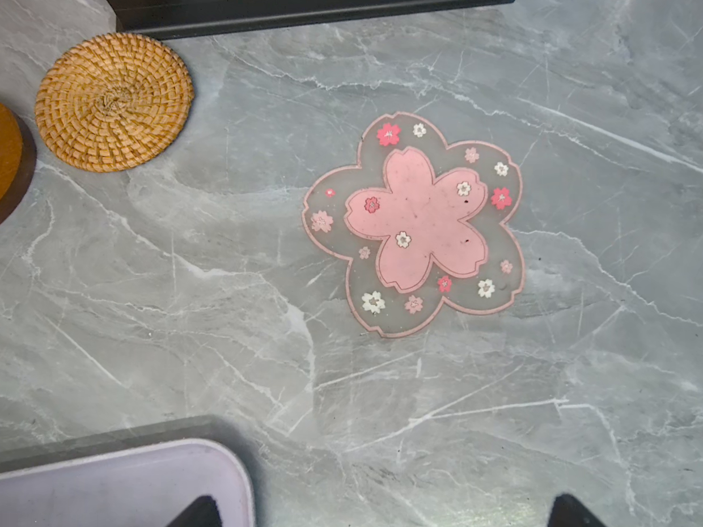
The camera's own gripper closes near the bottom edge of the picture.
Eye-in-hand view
Compute the left/right, up/down and forward/back components of the move to the tan rattan coaster @ (115, 93), in the hand frame. Use cm. A rough figure will do. Answer: 19 centimetres left, 9 centimetres up and 25 centimetres forward
Compute the left/right, up/down and forward/back components of the move to the pink flower coaster @ (410, 214), in the hand frame. Use cm. A rough figure will do. Answer: 2 centimetres right, 2 centimetres up and 20 centimetres forward
